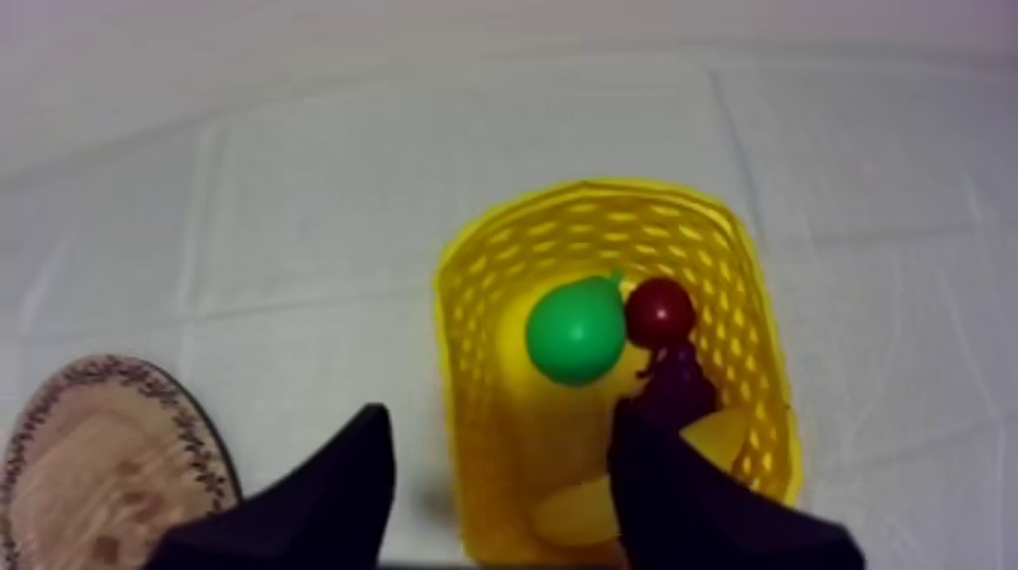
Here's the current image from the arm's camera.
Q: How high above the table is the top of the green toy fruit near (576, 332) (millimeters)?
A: 59
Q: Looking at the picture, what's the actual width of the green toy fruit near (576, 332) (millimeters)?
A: 58
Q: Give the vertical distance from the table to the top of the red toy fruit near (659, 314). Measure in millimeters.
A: 42
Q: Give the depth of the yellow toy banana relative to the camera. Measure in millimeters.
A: 330
